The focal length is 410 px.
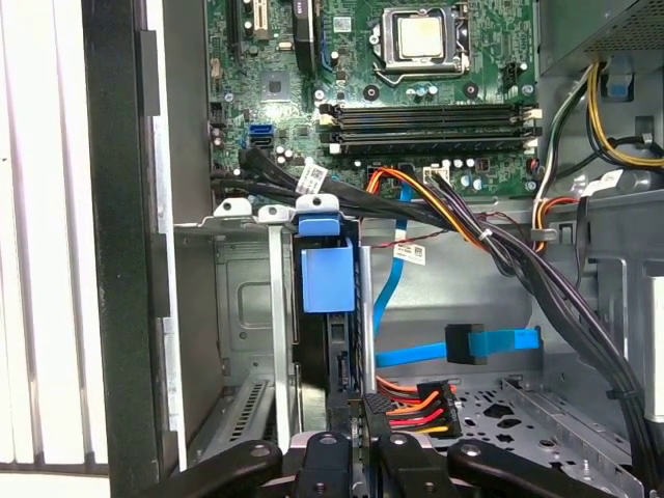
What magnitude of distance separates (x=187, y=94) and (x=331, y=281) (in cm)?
16.5

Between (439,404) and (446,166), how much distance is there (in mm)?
177

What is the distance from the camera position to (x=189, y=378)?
225mm

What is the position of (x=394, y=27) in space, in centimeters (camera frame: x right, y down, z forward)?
(4.8, -16.8, 30.2)

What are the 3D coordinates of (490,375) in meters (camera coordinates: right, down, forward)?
(0.130, 0.097, 0.332)

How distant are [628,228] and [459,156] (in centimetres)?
12.2

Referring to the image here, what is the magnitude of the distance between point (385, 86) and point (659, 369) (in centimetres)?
24.1

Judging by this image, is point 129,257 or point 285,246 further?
point 285,246

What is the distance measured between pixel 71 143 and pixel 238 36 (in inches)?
6.12

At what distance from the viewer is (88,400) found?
326 millimetres

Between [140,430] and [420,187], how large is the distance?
20.1 centimetres

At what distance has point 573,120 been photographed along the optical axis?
12.49 inches

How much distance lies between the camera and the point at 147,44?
6.02 inches

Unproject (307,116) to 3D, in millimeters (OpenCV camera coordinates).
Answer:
(-17, -103, 305)

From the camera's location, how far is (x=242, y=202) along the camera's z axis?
6.53 inches

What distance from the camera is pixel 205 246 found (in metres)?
0.289

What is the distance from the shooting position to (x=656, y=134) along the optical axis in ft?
1.055

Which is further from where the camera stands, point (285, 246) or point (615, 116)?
point (615, 116)

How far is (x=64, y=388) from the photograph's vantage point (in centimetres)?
32.5

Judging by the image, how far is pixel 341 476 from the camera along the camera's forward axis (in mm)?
89

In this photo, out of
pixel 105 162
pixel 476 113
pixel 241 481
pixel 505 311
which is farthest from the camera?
pixel 505 311

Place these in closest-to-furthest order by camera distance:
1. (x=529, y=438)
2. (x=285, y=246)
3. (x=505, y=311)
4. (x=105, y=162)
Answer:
(x=105, y=162) < (x=285, y=246) < (x=529, y=438) < (x=505, y=311)

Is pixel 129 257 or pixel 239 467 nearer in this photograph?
pixel 239 467
